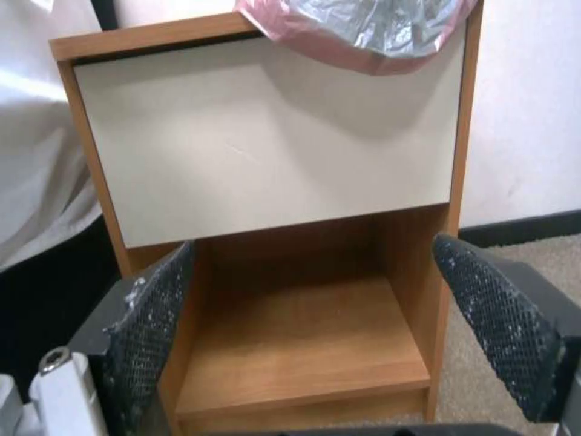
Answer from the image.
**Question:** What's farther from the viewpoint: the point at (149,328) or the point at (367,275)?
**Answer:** That's the point at (367,275).

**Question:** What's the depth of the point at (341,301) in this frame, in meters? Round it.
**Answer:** 0.56 m from the camera.

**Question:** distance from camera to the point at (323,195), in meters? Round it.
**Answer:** 0.33 m.

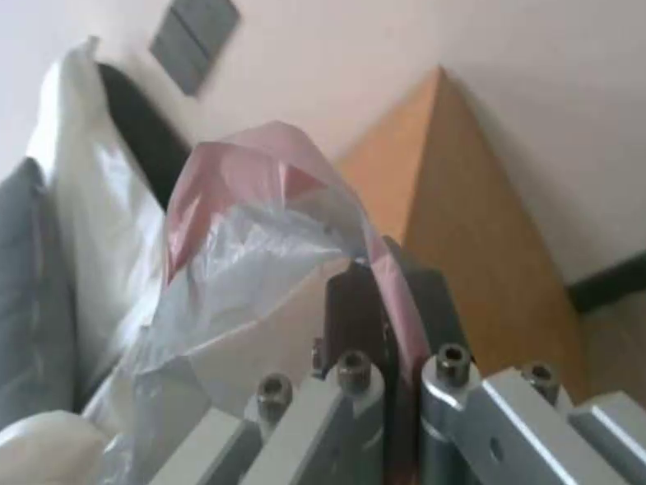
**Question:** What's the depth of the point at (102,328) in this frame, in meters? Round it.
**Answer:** 0.71 m from the camera.

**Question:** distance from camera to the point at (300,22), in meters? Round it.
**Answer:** 0.63 m.

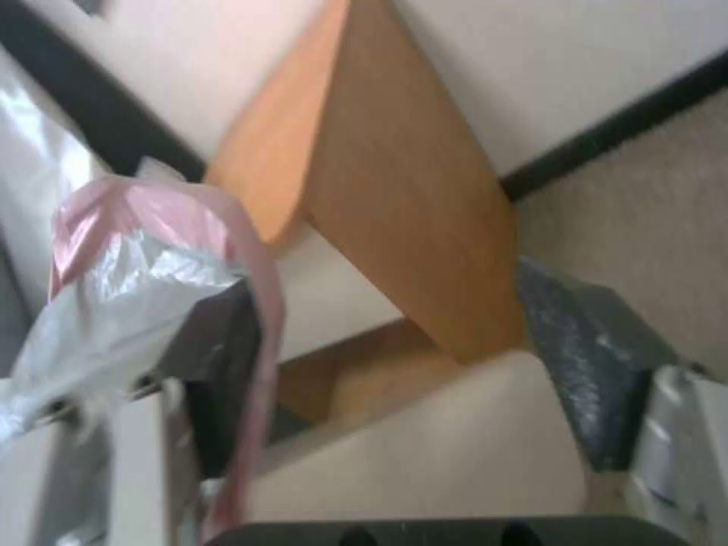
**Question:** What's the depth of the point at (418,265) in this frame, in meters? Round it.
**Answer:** 0.44 m from the camera.

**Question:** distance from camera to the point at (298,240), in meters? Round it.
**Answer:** 0.36 m.

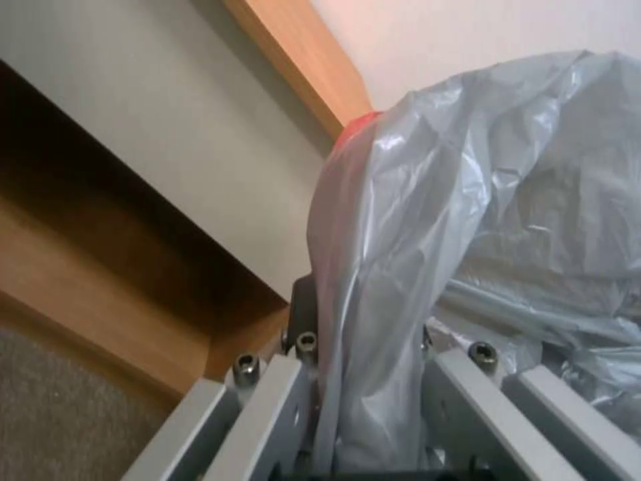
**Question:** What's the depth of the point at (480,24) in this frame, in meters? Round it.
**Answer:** 0.56 m from the camera.

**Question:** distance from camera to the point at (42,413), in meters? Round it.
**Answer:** 0.40 m.

